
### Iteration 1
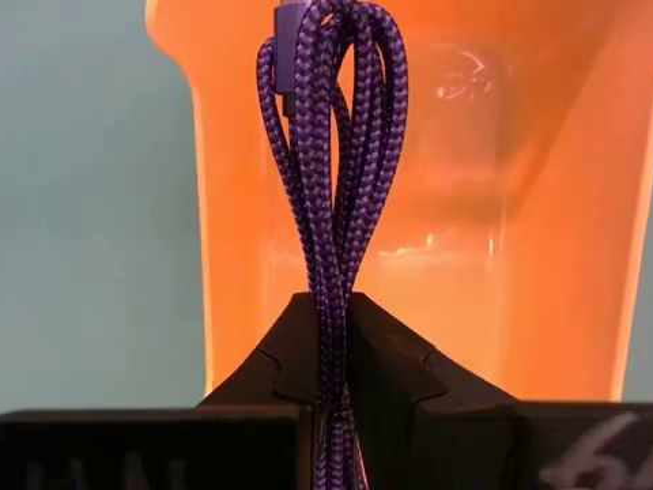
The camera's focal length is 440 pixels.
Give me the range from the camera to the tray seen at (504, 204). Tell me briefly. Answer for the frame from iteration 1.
About 0.202 m.
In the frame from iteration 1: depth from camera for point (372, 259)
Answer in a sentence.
The depth is 0.217 m.

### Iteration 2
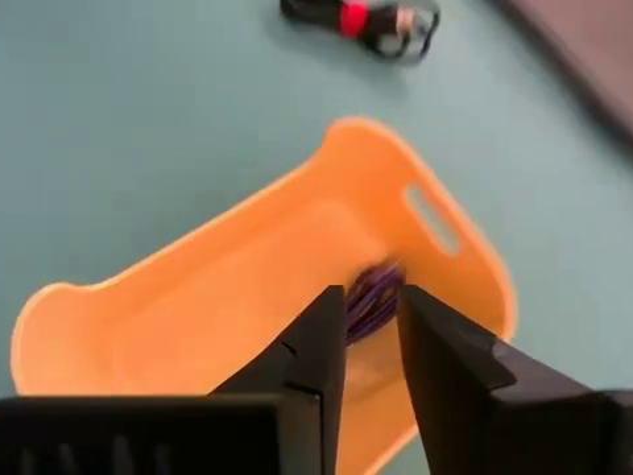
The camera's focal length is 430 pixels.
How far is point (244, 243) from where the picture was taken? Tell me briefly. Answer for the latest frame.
About 0.272 m from the camera.
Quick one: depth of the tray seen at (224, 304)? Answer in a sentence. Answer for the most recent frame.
I'd estimate 0.265 m.
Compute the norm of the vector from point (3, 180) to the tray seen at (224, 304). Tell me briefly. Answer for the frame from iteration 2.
Roughly 0.153 m in a straight line.
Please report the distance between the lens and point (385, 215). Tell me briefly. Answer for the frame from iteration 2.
0.266 m.
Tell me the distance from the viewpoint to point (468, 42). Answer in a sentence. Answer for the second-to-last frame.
I'd say 0.190 m.
